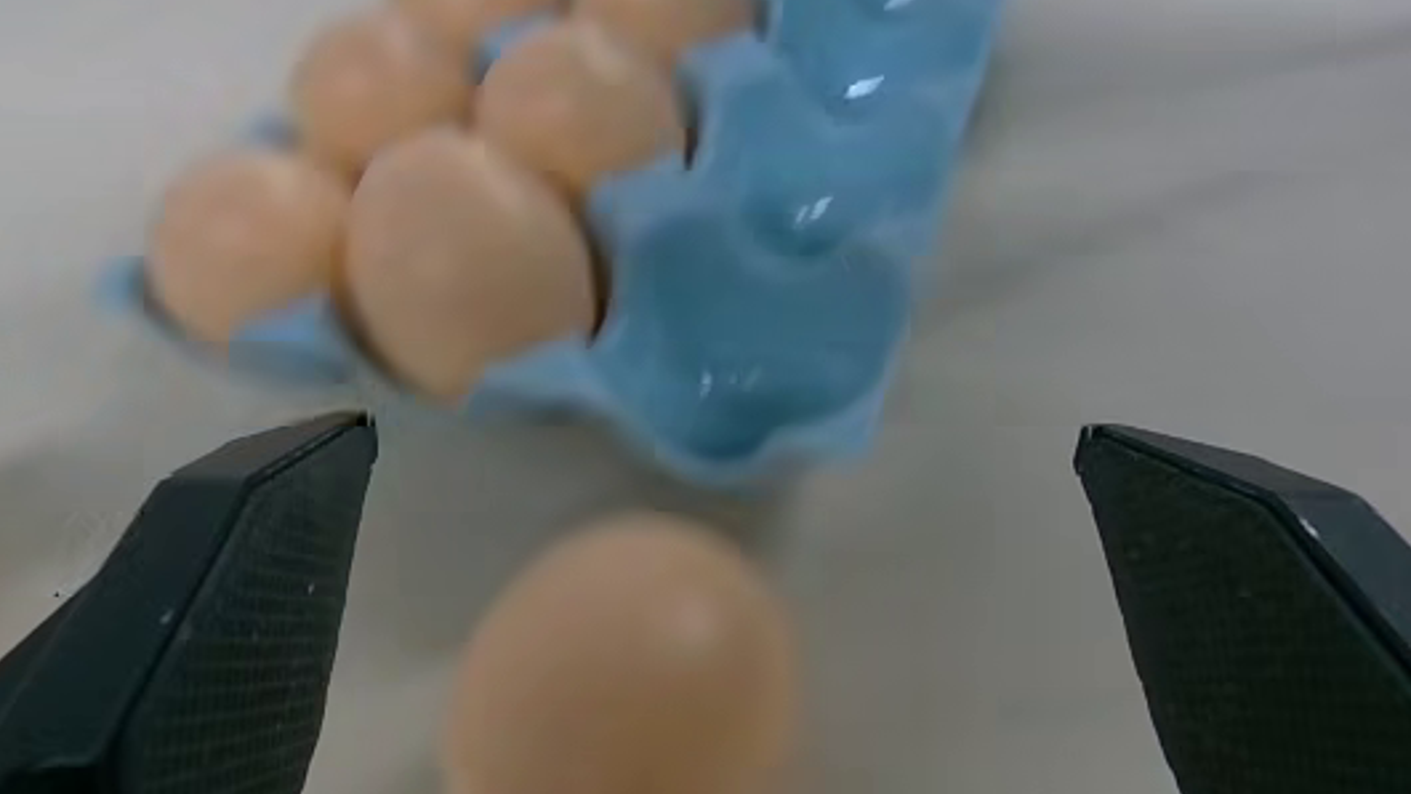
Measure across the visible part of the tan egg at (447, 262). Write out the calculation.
Real size ≈ 4.1 cm
Opposite edges: (353, 310), (564, 203)
Size in pixels = √((564 − 353)² + (310 − 203)²) = 237 px
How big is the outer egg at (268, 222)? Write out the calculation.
Real size ≈ 3.9 cm
Opposite edges: (150, 284), (344, 184)
Size in pixels = √((344 − 150)² + (284 − 184)²) = 218 px
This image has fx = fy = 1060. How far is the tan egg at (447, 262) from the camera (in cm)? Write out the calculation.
Distance = focal length × real size / size in pixels = 1060 × 4.1 / 237 = 18.3 cm
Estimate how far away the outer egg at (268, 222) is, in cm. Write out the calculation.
Distance = focal length × real size / size in pixels = 1060 × 3.9 / 218 = 19.0 cm
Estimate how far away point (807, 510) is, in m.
0.170
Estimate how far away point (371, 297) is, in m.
0.180
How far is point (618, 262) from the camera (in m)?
0.180
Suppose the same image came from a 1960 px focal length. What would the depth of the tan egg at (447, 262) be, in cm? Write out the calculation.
Distance = focal length × real size / size in pixels = 1960 × 4.1 / 237 = 33.9 cm
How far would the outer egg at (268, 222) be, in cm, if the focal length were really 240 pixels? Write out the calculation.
Distance = focal length × real size / size in pixels = 240 × 3.9 / 218 = 4.3 cm
